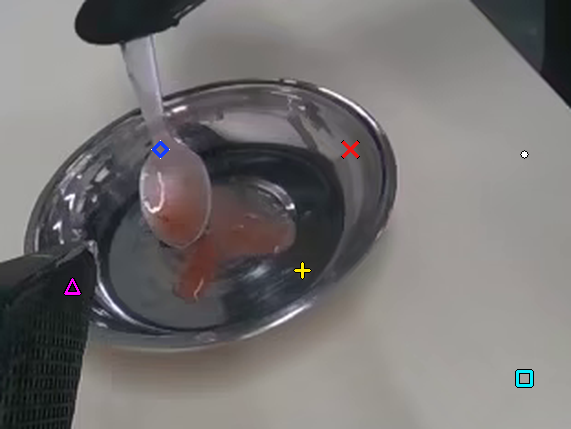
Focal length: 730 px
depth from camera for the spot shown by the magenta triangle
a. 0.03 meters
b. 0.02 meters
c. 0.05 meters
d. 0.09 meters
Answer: d. 0.09 meters
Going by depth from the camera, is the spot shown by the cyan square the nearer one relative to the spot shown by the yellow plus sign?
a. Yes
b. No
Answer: a. Yes
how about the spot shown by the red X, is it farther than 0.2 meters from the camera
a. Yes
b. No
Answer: a. Yes
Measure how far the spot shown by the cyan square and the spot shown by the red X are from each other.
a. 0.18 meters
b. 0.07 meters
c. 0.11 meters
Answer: c. 0.11 meters
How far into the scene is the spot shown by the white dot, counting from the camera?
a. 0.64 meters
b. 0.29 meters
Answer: b. 0.29 meters
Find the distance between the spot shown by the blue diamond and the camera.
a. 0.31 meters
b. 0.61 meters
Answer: a. 0.31 meters
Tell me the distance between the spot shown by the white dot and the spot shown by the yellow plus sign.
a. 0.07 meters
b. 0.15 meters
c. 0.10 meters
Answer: c. 0.10 meters
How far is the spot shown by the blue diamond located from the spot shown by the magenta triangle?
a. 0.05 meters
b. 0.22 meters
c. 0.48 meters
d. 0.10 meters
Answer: b. 0.22 meters
